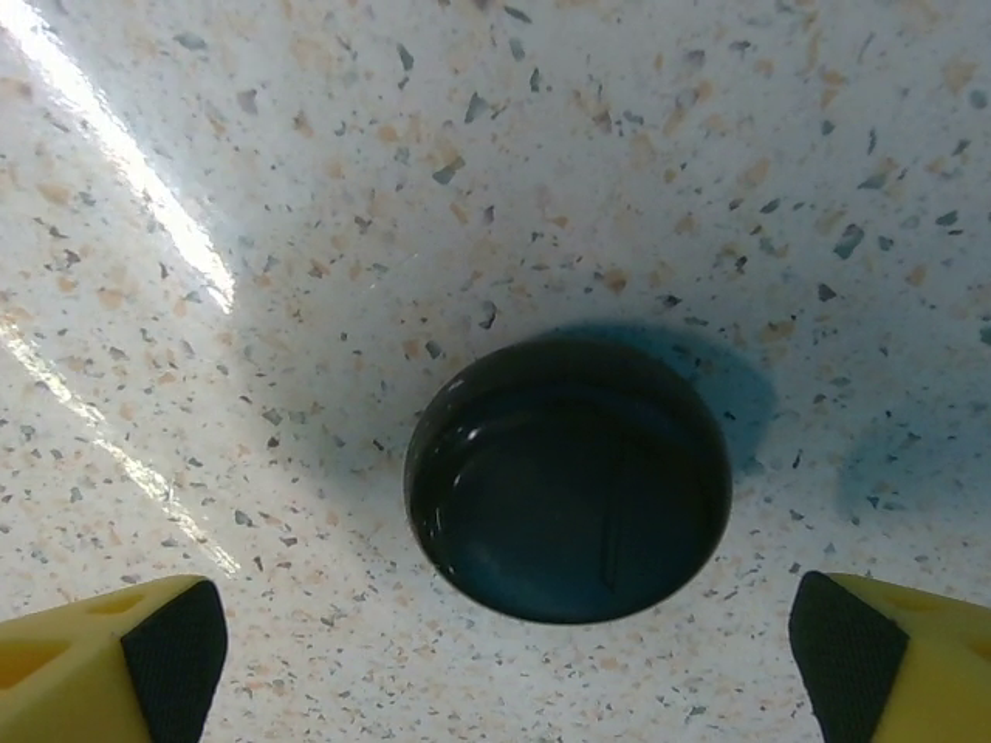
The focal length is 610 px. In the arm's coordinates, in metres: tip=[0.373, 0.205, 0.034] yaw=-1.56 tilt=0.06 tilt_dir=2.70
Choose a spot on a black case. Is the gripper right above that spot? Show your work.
Black case: at (567, 480)
Spot straight below the gripper: (507, 591)
Error right in the picture ≈ 0.008 m
Error up in the picture ≈ 0.021 m
Picture right, in the arm's axes = (cos(yaw), sin(yaw)) = (cos(-1.56), sin(-1.56)) = (0.011, -1.000)
Picture up, in the arm's axes = (-sin(yaw), cos(yaw)) = (1.000, 0.011)
Move = error right * picture right + error up * picture up = 0.008 * (0.011, -1.000) + 0.021 * (1.000, 0.011) = (0.021, -0.008) m
Target = tip + move = (0.373, 0.205) + (0.021, -0.008) = (0.394, 0.197) m
Distance to move = sqrt(0.021^2 + (-0.008)^2) = 0.022 m
Lined up (within 0.02 m)? 0.022 >= 0.02, so no
